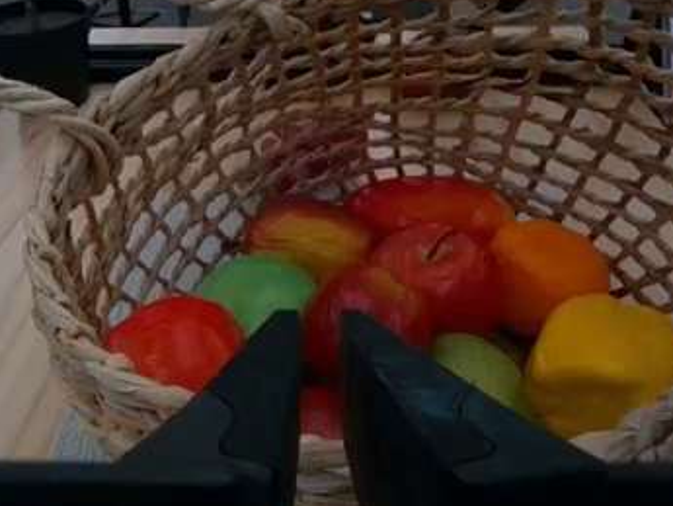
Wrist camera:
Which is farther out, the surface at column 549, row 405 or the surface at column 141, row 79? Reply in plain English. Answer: It would be the surface at column 549, row 405.
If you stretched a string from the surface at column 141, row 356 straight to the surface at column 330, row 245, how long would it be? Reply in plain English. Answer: Roughly 13.5 centimetres in a straight line.
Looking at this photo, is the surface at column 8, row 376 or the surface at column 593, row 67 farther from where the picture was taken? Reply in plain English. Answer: The surface at column 8, row 376, it's more distant.
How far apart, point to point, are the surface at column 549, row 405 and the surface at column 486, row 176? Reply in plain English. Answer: I get 14.2 centimetres.
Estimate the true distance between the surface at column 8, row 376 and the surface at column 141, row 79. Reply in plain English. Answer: ~22.7 centimetres
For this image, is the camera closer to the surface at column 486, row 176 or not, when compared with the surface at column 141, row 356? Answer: no
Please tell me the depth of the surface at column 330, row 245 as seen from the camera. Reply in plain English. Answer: 35.7 centimetres or so.
